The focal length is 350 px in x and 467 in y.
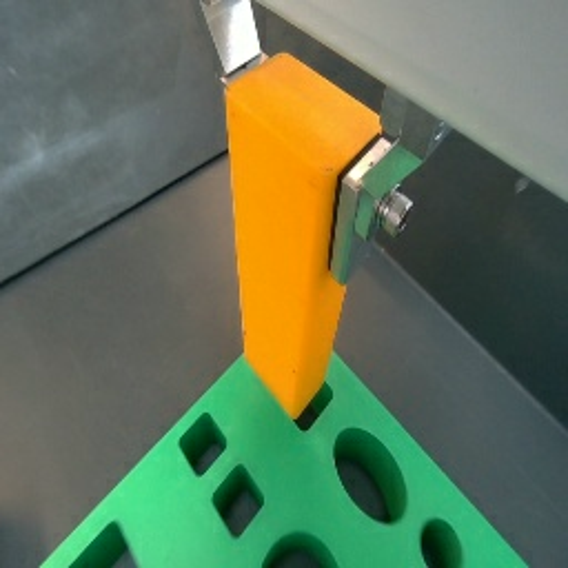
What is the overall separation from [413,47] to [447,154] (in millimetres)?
284

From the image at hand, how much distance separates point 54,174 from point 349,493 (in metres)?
0.40

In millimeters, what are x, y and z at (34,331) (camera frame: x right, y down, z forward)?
(-244, 36, 344)

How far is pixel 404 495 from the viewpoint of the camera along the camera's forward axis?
23.3 centimetres

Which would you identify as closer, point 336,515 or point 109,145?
point 336,515

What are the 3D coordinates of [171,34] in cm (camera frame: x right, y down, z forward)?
(-13.9, -24.7, 45.3)

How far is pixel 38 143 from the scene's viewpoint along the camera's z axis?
38.5 cm

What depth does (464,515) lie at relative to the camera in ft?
0.73

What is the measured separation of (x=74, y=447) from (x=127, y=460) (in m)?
0.05

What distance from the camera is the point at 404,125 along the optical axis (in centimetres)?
10.0

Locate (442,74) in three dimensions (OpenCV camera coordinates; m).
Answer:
(0.034, -0.033, 0.072)

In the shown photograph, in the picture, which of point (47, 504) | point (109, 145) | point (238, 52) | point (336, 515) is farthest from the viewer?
point (109, 145)

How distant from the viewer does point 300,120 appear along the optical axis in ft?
0.39

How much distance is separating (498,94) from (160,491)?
0.24 metres

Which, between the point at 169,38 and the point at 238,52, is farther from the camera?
the point at 169,38

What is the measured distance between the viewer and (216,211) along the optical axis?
1.402ft

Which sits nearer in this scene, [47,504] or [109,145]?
[47,504]

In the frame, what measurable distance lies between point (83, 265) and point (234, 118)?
32.8cm

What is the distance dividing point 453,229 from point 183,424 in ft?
0.91

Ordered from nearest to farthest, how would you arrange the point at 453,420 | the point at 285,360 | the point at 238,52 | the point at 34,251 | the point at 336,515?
1. the point at 238,52
2. the point at 285,360
3. the point at 336,515
4. the point at 453,420
5. the point at 34,251

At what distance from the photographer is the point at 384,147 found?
112mm

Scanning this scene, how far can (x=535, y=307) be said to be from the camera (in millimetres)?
295

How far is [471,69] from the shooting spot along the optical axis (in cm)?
6.8
